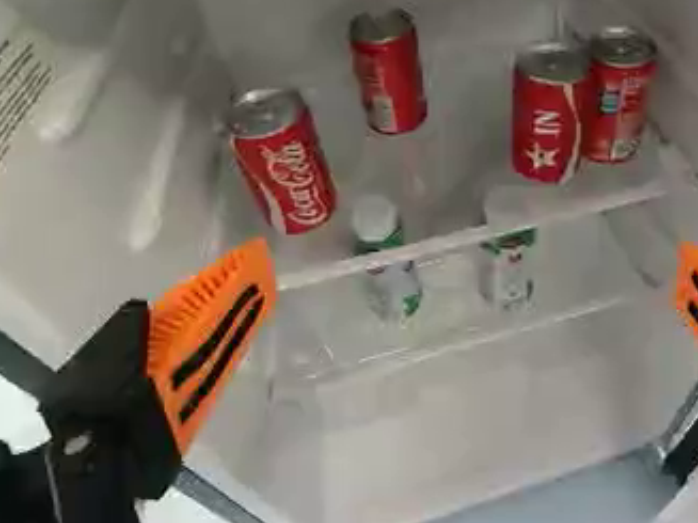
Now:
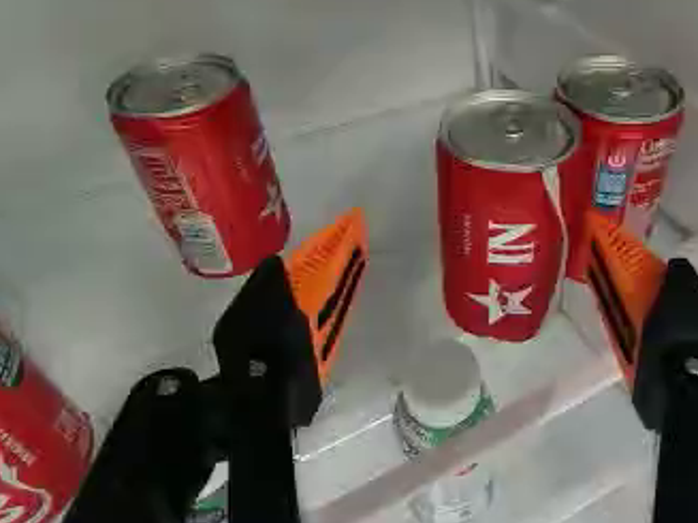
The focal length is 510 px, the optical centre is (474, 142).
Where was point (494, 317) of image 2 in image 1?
[536, 165]
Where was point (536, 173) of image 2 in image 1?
[561, 86]
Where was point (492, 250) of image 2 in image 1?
[536, 125]
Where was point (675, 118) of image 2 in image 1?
[648, 65]
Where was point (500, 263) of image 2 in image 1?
[540, 133]
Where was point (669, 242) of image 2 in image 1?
[652, 142]
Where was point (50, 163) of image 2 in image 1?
[288, 64]
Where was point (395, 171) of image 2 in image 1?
[490, 91]
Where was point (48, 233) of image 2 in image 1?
hidden
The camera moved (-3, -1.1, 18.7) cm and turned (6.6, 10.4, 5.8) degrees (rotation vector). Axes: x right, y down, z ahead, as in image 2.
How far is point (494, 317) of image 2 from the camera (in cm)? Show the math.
Same point in image 1: (536, 165)
Lens distortion: small
Without the rotation = (536, 165) rotated by (-6.6, -10.4, -5.8) degrees = (448, 222)
Disparity in y = 222 − 317 = -95 px
Pixels from centre = 222 − 142 = 80 px
Depth = (focal length × move down − pixels from centre × move ahead) ÷ disparity = (510 × (-1.1) − 80 × 18.7) ÷ (-95) = (-561 − 1496) ÷ (-95) = -2057 ÷ (-95) = 21.7 cm
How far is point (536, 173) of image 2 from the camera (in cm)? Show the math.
Same point in image 1: (561, 86)
Lens distortion: small
Without the rotation = (561, 86) rotated by (-6.6, -10.4, -5.8) degrees = (464, 142)
Disparity in x = 464 − 536 = -72 px
Pixels from centre = 464 − 474 = -10 px
Depth = (focal length × move right − pixels from centre × move ahead) ÷ disparity = (510 × (-3) − (-10) × 18.7) ÷ (-72) = (-1530 − (-187)) ÷ (-72) = -1343 ÷ (-72) = 18.7 cm
